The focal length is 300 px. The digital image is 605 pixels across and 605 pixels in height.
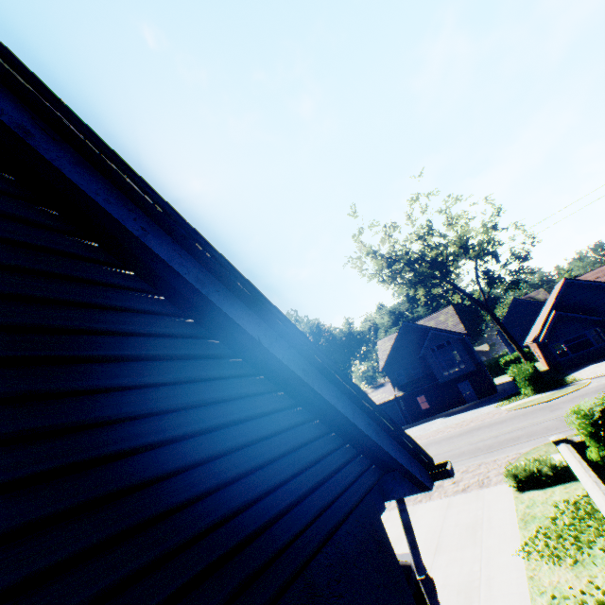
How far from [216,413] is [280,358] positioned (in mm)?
540

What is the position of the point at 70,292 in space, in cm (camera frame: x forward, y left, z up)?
(161, 123, 5)

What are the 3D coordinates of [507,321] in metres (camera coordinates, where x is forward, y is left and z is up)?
(58.47, -39.56, -3.75)

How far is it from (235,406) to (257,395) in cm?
26

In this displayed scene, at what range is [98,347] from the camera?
1580mm

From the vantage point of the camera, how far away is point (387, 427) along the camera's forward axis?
2869 millimetres

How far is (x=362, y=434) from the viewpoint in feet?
8.54

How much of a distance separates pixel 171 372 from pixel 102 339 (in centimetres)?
42

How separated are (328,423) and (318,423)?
0.39 ft

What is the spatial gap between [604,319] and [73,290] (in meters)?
40.4

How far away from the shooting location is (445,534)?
29.5 feet

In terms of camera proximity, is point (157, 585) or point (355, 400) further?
point (355, 400)

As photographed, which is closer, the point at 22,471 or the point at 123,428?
the point at 22,471

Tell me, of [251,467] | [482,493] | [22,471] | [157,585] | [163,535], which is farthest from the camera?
[482,493]

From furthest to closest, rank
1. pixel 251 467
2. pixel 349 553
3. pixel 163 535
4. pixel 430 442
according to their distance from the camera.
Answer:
pixel 430 442 → pixel 349 553 → pixel 251 467 → pixel 163 535

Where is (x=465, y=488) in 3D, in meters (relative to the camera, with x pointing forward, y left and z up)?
(11.63, -6.27, -7.14)

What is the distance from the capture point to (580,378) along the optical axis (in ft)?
74.1

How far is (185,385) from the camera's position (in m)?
1.89

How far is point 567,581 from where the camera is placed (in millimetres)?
5684

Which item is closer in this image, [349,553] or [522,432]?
[349,553]

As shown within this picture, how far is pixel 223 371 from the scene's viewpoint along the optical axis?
220 cm

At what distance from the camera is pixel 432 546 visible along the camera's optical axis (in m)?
8.63

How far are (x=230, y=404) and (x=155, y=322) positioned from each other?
74cm
